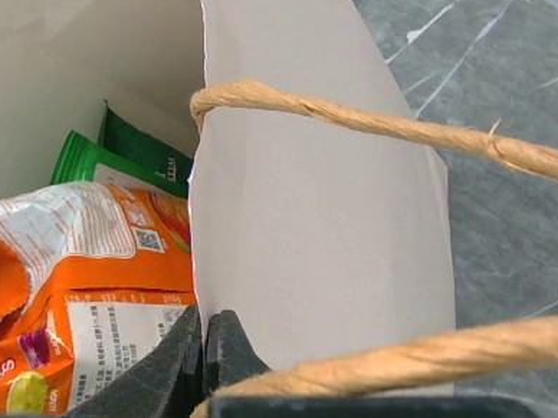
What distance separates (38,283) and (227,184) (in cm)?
10.2

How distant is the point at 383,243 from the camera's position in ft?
0.809

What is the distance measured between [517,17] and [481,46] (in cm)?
3.8

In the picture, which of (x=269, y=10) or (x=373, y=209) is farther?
(x=373, y=209)

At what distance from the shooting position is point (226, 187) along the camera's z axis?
162mm

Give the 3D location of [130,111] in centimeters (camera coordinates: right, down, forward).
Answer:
(-7.6, -5.0, 28.8)

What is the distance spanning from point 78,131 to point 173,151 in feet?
0.161

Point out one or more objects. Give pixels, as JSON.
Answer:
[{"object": "handle", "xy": [367, 118]}]

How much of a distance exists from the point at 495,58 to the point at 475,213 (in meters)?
0.133

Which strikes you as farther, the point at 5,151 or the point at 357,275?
the point at 5,151

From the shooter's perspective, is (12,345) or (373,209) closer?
(12,345)

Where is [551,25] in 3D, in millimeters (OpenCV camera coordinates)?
(217, -146, 479)

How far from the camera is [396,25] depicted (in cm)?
50.2

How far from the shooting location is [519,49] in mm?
477

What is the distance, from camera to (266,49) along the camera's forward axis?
188mm

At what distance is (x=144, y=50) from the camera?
267 mm

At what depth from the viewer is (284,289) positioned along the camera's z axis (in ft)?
0.586

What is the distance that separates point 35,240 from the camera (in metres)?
0.215
